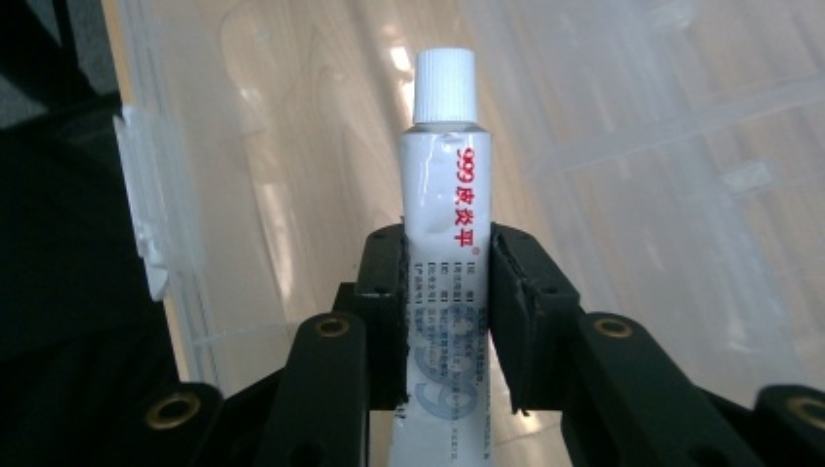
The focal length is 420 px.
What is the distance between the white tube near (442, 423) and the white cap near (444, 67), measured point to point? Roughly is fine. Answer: Approximately 3 in.
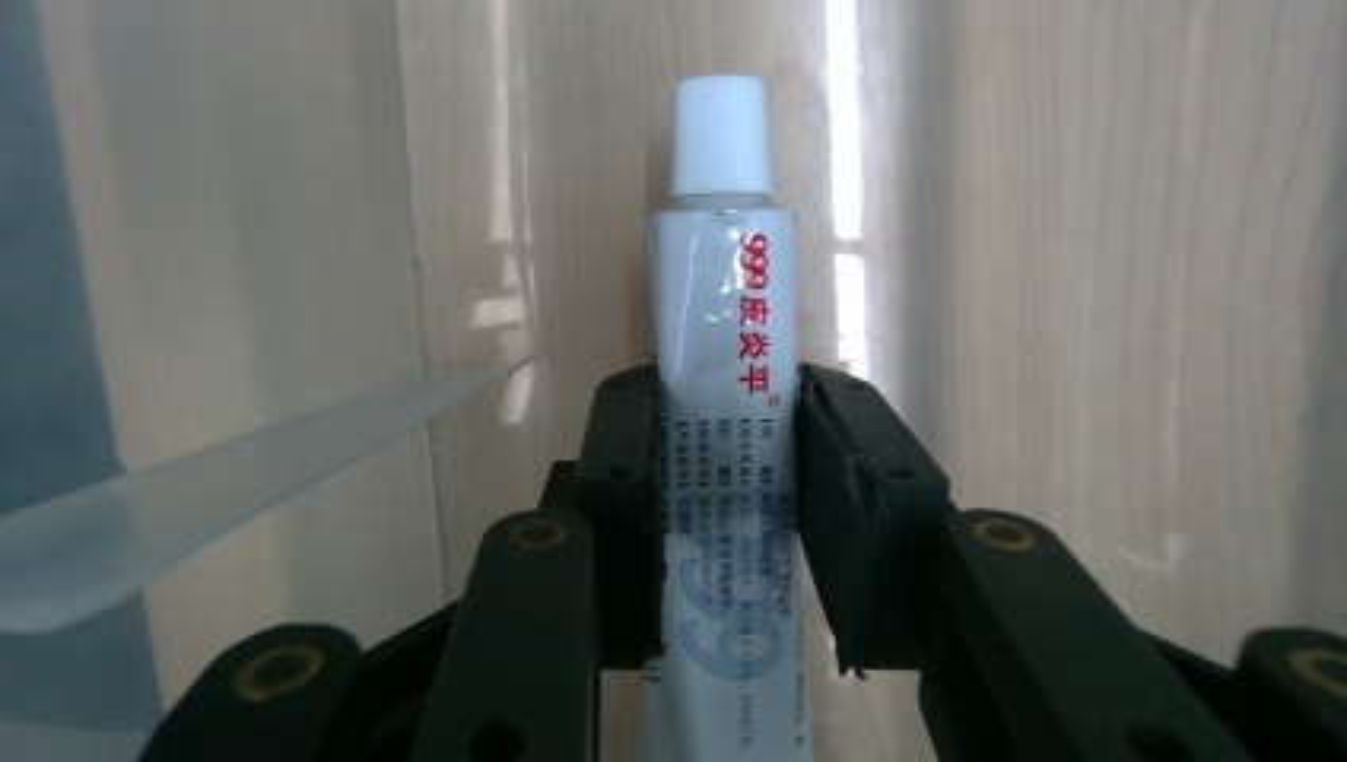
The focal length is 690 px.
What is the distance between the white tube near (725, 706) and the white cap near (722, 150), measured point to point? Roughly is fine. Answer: Approximately 3 in.
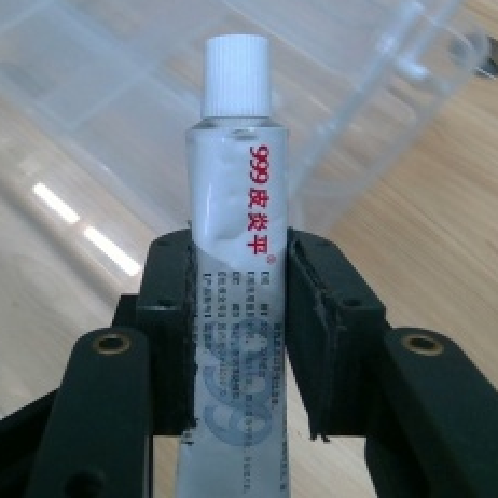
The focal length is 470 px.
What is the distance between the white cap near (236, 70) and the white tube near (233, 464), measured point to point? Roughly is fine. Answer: Approximately 3 in.
